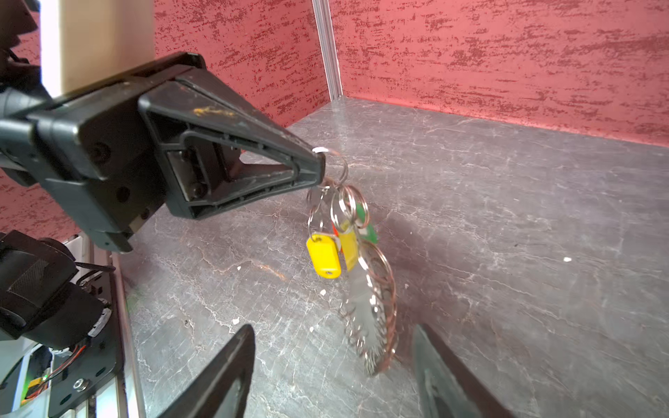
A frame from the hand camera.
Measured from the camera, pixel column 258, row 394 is 9 inches away.
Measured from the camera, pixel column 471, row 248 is 12 inches away.
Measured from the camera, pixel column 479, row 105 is 21 inches away.
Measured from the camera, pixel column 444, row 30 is 20 inches away.
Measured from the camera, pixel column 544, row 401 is 8 inches away.
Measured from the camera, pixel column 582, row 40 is 15 inches away.
